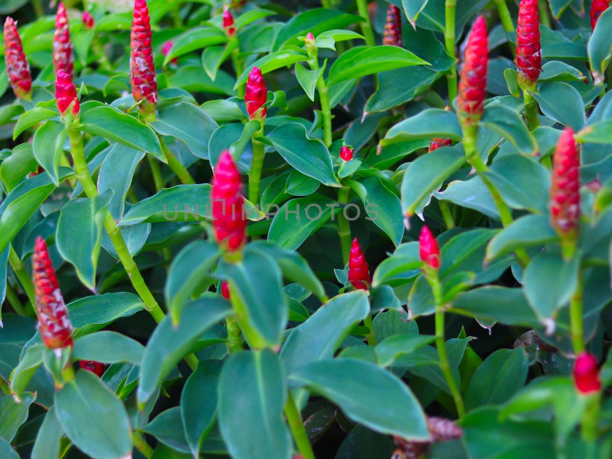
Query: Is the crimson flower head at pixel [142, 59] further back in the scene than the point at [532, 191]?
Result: yep
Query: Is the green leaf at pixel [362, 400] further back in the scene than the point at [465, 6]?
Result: nope
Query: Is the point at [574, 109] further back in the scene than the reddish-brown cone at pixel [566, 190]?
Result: yep
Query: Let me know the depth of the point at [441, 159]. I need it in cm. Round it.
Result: 82cm
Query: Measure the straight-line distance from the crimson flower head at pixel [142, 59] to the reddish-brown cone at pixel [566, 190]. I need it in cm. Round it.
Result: 49cm
